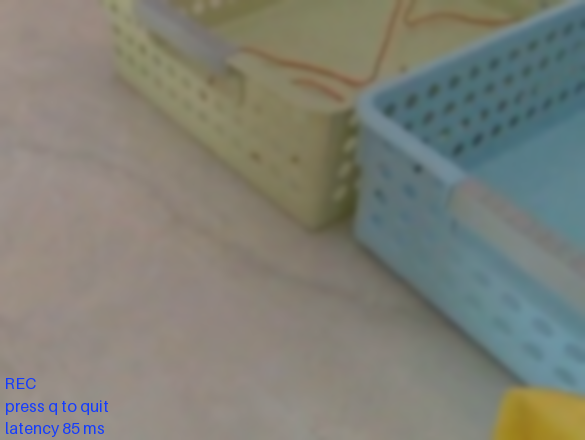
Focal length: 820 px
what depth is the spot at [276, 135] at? The spot at [276, 135] has a depth from the camera of 0.399 meters.
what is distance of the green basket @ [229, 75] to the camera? In camera coordinates, the green basket @ [229, 75] has a depth of 0.393 meters.
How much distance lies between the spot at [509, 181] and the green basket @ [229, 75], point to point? distance from the spot at [509, 181] to the green basket @ [229, 75] is roughly 0.166 meters
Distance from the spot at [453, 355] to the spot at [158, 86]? Straight-line distance, the spot at [158, 86] to the spot at [453, 355]: 0.221 meters.
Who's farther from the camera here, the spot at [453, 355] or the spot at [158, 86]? Between the spot at [453, 355] and the spot at [158, 86], the more distant from the lens is the spot at [158, 86].
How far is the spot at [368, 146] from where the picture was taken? The distance between the lens and the spot at [368, 146] is 0.362 meters.
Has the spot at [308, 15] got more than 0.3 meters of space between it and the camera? Yes
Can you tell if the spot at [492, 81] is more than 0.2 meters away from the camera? Yes
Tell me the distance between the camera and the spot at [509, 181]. The spot at [509, 181] sits 0.458 meters from the camera.
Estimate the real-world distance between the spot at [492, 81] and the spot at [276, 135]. Going straight from the spot at [492, 81] to the spot at [276, 135] covers 0.116 meters.
